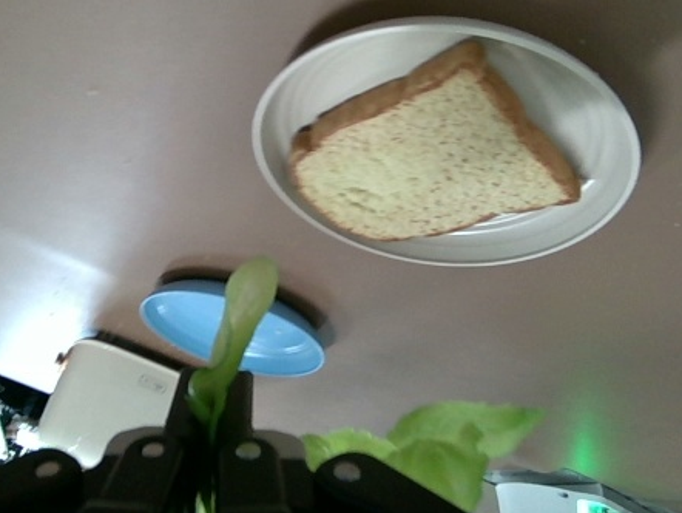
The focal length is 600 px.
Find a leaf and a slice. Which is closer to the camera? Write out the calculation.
Leaf: at (503, 425), depth ≈ 17.8 cm
Slice: at (431, 153), depth ≈ 31.6 cm
Comparison: 17.8 < 31.6
Answer: leaf
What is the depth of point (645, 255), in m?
0.38
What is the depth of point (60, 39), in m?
0.37
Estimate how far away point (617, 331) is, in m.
0.46
